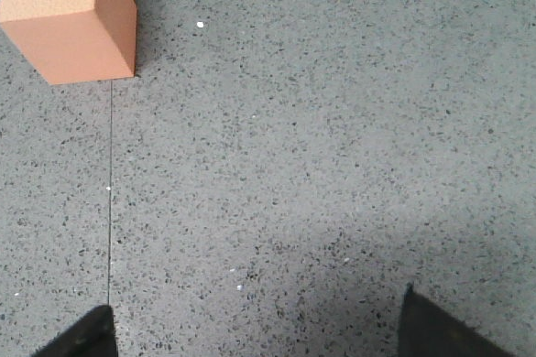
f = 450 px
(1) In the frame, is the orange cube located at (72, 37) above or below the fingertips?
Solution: above
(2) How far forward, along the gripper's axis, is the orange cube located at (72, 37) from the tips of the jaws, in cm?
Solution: 19.3 cm
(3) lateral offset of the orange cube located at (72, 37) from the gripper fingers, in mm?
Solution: left: 111 mm
